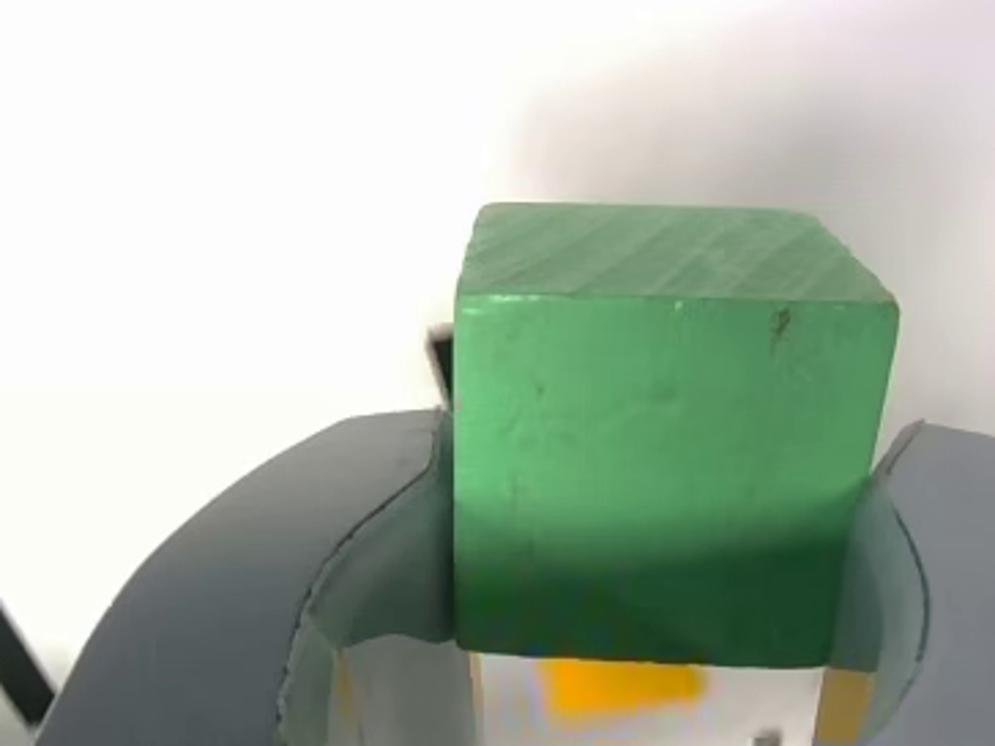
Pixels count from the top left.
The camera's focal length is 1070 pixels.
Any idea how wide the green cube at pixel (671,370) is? Around 0.038 meters
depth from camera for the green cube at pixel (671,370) Around 0.096 meters
